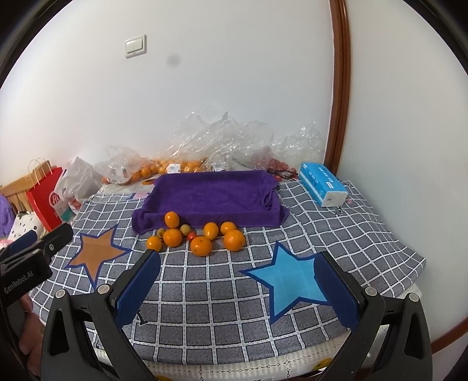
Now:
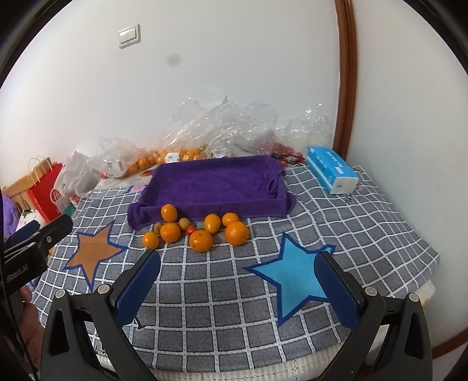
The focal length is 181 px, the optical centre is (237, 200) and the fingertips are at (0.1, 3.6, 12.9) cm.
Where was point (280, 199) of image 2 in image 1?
[274, 211]
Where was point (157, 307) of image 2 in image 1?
[159, 305]
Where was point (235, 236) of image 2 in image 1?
[233, 242]
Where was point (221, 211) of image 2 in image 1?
[220, 220]
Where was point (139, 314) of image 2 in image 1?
[142, 311]
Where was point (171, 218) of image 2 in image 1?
[173, 225]
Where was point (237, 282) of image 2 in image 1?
[233, 283]
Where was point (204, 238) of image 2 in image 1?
[204, 243]
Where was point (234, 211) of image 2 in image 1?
[231, 220]
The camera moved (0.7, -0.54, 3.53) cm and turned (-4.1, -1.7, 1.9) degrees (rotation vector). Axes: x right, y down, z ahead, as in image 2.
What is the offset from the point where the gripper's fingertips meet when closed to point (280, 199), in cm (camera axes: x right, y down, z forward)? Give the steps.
In image 1: (274, 211)
Lens distortion: small
With the camera's turn undone = (274, 211) rotated by (4.1, 1.7, -1.9) degrees = (280, 197)
Parallax in y = 197 - 199 = -2 px, too small to triangulate
Depth by eye ≈ 35.9 cm
Right of the camera ≈ 8.8 cm
Down from the camera ≈ -0.1 cm
From the fingertips = (right, down, depth) - fingertips = (8.8, -0.1, 35.9) - (0.1, 3.6, 12.9) = (8.7, -3.7, 23.0) cm
Between the fingers? no
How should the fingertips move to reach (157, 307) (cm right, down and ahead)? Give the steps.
In image 1: (159, 305)
Lens distortion: too large to triangulate
Depth by eye ≈ 22.0 cm
Right of the camera ≈ -12.1 cm
Down from the camera ≈ 16.4 cm
From the fingertips = (right, down, depth) - fingertips = (-12.1, 16.4, 22.0) - (0.1, 3.6, 12.9) = (-12.2, 12.8, 9.1) cm
Between the fingers? no
